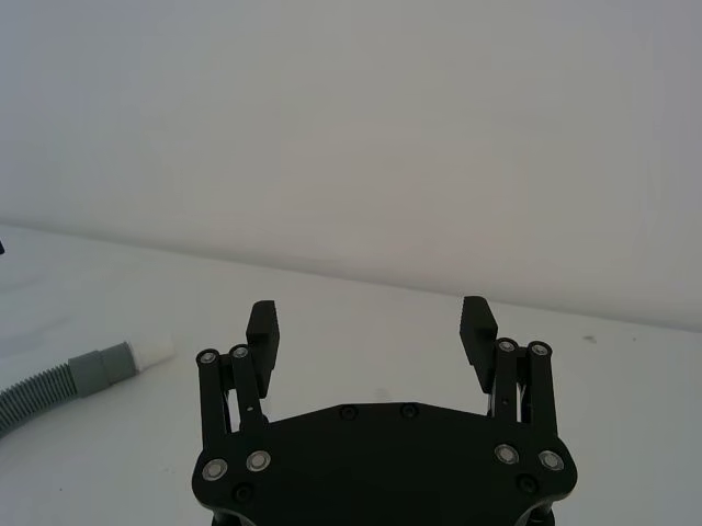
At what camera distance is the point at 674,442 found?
0.266 meters

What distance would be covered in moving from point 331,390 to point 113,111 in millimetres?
321

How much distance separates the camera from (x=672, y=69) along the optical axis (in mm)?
273

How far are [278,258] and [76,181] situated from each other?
229mm

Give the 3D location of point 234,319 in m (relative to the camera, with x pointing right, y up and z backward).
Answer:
(-0.099, -0.047, -0.359)

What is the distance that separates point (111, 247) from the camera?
1.475 ft

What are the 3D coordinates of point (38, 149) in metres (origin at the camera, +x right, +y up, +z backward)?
(-0.320, 0.116, -0.434)

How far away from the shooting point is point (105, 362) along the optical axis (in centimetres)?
28.1

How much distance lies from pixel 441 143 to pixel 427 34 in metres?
0.075

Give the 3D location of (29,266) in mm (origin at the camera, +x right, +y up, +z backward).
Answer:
(-312, -4, -411)

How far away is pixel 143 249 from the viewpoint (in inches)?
17.63

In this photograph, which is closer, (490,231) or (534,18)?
(534,18)

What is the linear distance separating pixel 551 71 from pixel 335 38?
0.152 m

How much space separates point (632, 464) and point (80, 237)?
20.93 inches

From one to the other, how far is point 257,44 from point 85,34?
16.0cm

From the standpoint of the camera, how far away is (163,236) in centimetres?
45.4

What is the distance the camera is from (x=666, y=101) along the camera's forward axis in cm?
28.2

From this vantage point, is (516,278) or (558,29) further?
(516,278)

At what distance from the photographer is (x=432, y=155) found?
1.092ft

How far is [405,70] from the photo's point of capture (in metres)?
0.309

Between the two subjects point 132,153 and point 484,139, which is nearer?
point 484,139
